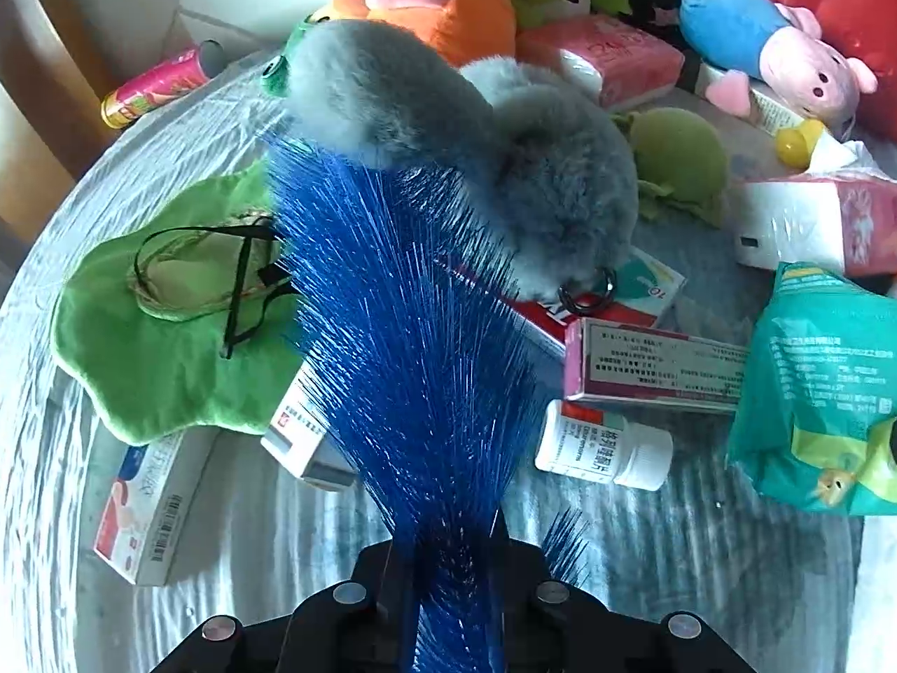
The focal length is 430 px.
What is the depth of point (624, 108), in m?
0.24
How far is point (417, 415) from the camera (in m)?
0.10
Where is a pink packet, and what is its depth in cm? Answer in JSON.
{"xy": [620, 64], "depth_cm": 20.9}
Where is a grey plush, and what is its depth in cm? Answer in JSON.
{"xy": [547, 166], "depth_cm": 12.8}
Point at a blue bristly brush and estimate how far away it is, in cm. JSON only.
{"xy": [422, 384], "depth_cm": 10.4}
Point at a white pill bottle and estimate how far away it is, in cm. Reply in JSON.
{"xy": [589, 444], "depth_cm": 14.6}
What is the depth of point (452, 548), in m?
0.10
